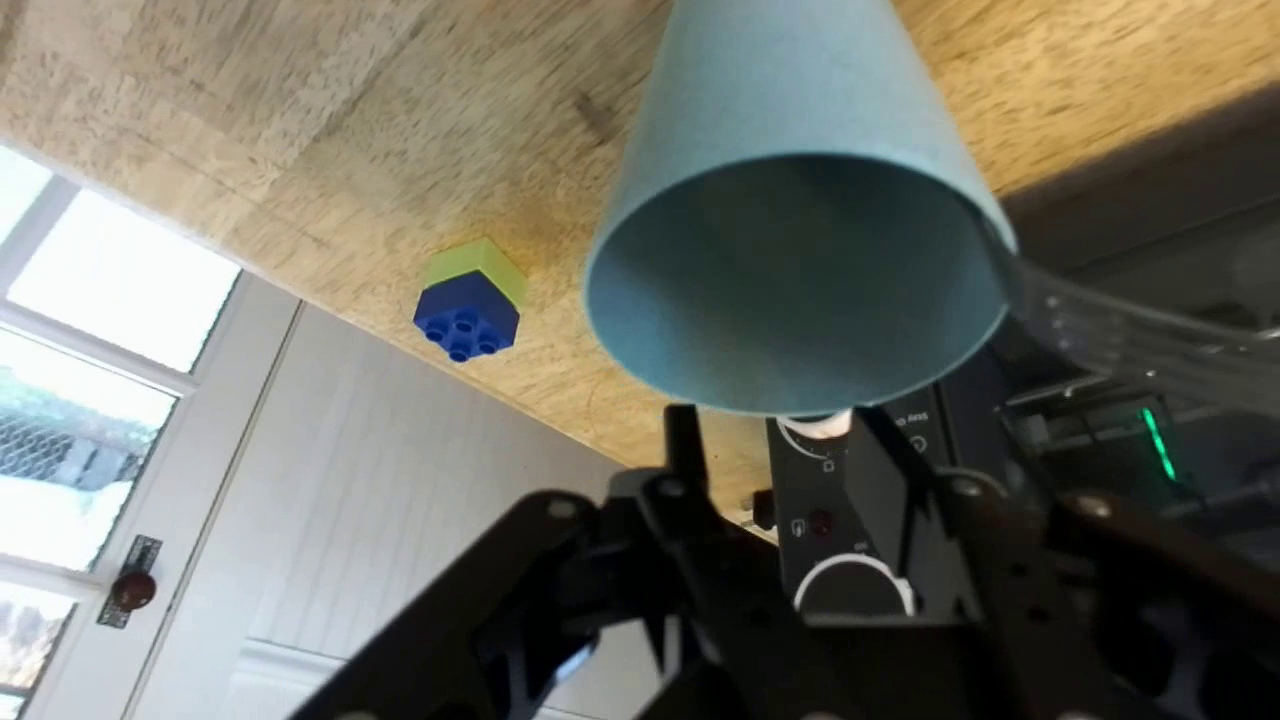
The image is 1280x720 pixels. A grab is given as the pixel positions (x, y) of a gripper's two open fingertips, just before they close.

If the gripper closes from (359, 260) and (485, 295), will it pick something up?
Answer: No

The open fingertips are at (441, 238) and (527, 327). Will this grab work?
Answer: Yes

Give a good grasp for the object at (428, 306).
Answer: [[402, 274], [542, 312]]

